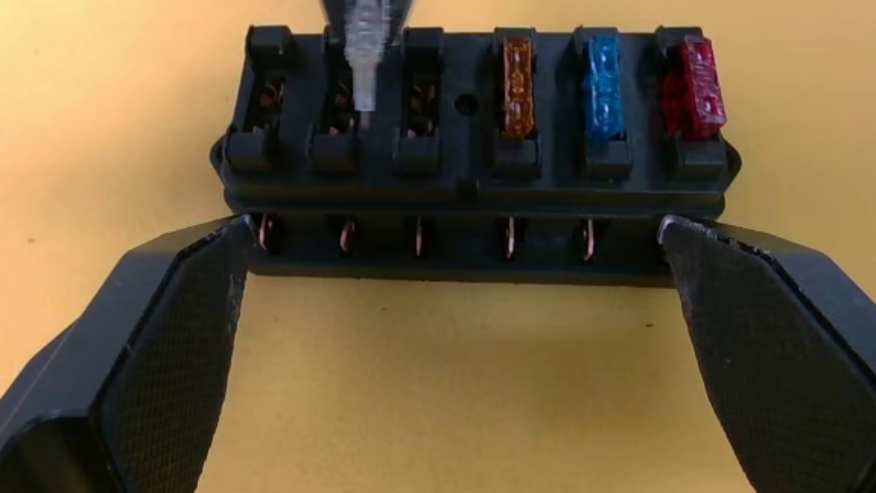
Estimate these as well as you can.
the red fuse at pixel (694, 105) grip opening: 0.4 inches.
